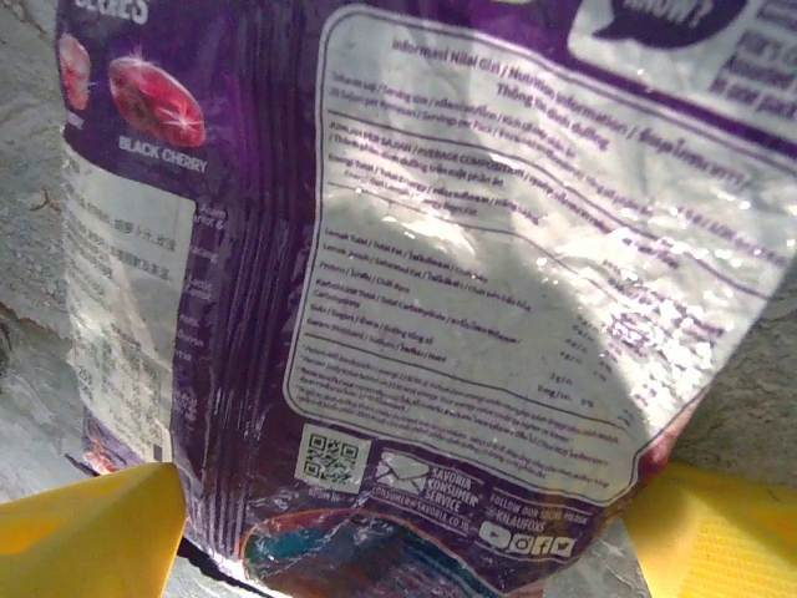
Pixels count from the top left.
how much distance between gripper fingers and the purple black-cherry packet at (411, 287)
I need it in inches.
roughly 1.7 in
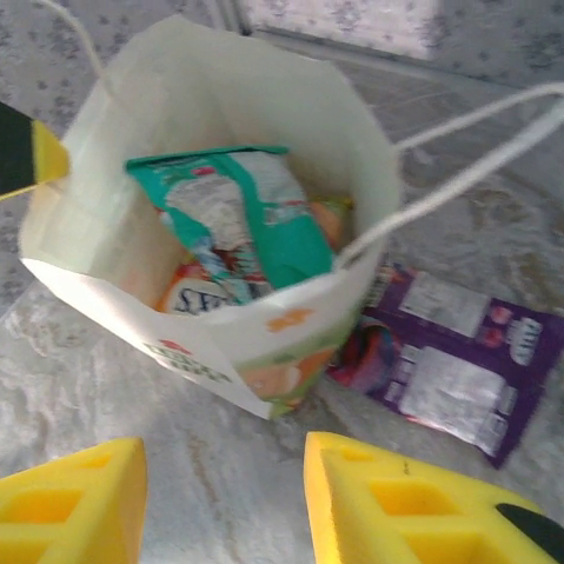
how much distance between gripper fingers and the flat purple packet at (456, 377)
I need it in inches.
roughly 13.1 in
